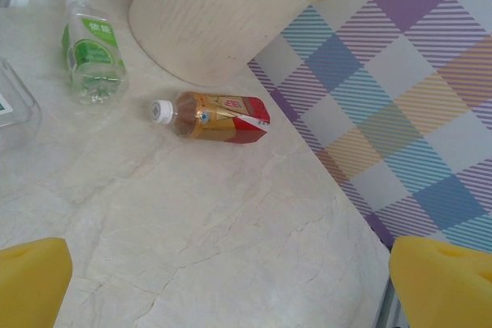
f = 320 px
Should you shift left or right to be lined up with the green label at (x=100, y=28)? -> Confirmed: left.
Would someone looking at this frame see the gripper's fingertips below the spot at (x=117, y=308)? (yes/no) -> No.
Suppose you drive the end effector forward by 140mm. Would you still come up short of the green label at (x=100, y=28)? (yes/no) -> Yes
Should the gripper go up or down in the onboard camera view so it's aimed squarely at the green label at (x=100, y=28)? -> Should be up.
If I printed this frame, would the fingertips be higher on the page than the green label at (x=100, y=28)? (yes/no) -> No.
